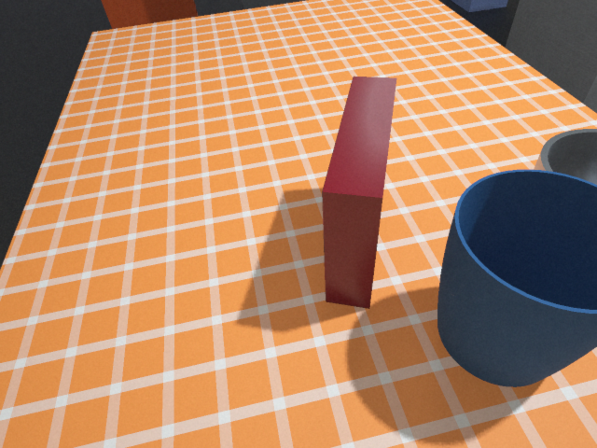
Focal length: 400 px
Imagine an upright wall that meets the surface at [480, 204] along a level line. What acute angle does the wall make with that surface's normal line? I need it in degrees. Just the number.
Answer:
88
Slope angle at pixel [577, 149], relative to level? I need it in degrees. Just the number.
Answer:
88
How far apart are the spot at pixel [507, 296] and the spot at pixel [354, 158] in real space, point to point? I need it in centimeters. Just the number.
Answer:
10.4
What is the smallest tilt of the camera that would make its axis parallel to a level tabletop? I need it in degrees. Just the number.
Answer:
46
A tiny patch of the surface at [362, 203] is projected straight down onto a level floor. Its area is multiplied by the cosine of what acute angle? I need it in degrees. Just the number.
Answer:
90
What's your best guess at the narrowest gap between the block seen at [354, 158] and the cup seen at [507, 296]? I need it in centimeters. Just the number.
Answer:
3.6
